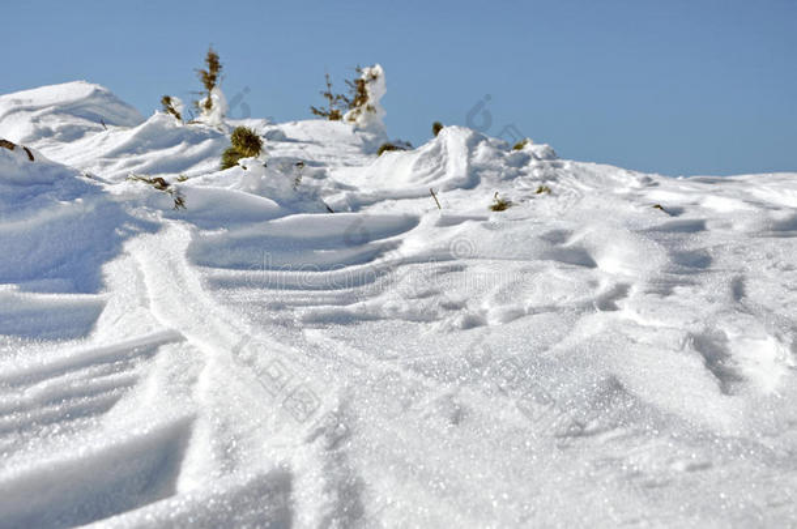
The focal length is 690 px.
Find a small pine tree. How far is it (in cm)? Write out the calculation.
Location: (209, 79)
Opposite edges: (204, 109), (212, 47)
Span in the image = sqrt((212 - 204)^2 + (109 - 47)^2) = 63 px
Actual span: about 42.0 cm
Distance = focal length * actual span / span in the image = 690 * 42.0 / 63 = 460.0 cm
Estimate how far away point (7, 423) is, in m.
1.62
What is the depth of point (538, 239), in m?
2.26
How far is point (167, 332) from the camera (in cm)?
179.9
